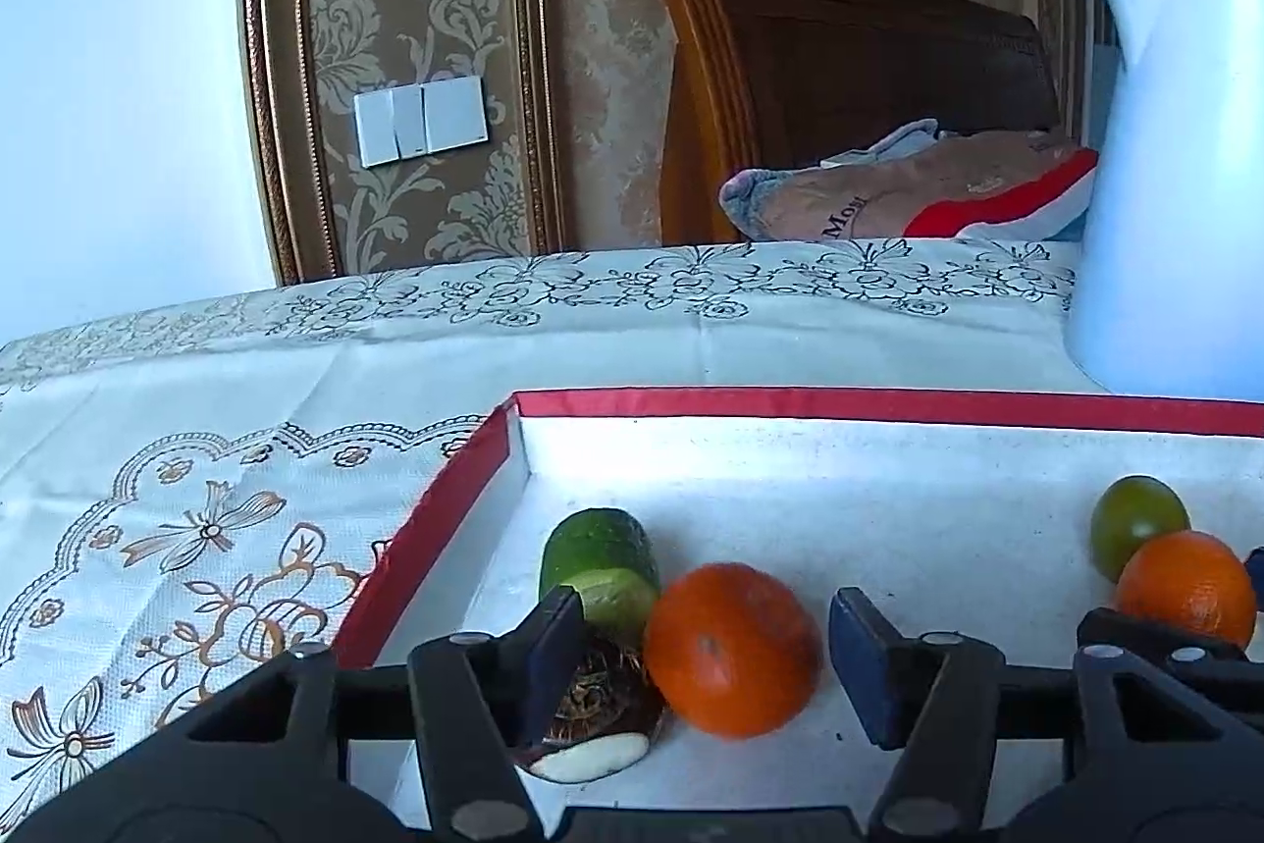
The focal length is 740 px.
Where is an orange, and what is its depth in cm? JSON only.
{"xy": [732, 651], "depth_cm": 15.1}
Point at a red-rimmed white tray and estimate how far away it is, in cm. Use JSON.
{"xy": [891, 405], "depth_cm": 25.6}
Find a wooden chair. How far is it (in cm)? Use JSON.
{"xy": [842, 89], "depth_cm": 127.4}
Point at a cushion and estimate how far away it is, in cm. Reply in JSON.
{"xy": [911, 197], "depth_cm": 104.2}
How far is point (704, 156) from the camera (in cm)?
109.3
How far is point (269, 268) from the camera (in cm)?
72.9
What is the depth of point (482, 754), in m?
0.071
